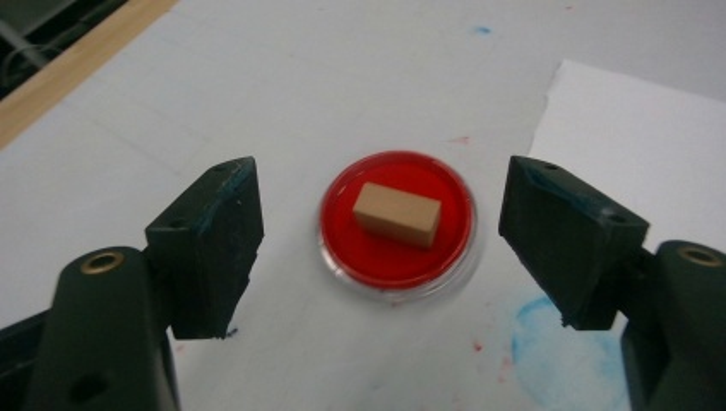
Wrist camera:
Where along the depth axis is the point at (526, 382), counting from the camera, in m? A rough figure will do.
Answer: Maybe 0.15 m.
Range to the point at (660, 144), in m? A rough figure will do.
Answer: Looks like 0.19 m.
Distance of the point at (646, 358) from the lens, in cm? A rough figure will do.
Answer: The point at (646, 358) sits about 7 cm away.
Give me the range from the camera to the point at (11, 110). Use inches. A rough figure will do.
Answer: The depth is 13 in.
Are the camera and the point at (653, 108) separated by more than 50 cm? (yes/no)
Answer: No.
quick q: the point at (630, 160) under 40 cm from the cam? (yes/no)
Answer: Yes.
